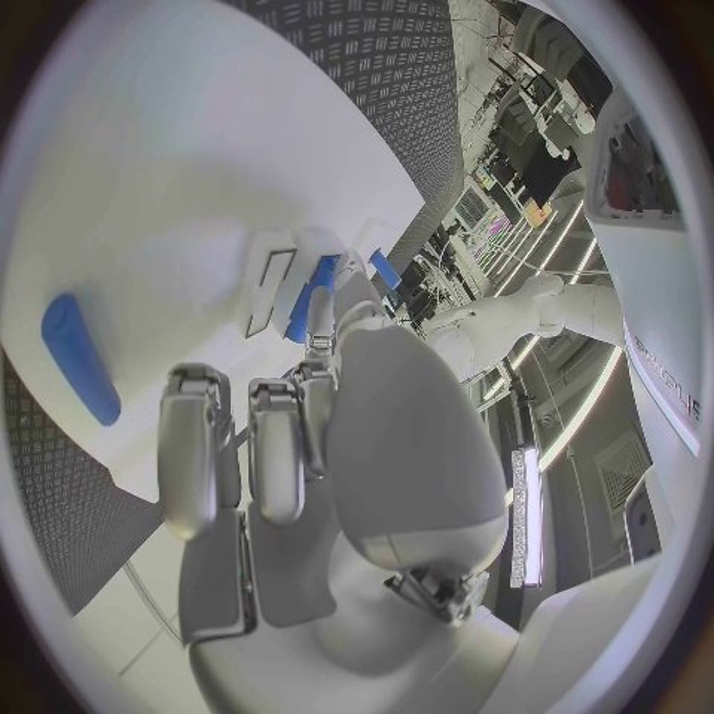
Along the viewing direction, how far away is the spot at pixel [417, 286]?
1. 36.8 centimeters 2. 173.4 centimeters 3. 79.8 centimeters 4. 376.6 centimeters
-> 2
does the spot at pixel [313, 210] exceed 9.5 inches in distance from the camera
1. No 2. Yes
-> 1
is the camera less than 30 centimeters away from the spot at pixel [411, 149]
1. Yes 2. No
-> 1
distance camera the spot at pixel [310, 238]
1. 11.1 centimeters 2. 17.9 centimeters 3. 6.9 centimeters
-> 1
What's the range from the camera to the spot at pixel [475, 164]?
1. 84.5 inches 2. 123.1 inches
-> 1
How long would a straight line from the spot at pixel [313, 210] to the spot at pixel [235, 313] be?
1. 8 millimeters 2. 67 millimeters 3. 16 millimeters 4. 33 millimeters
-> 2
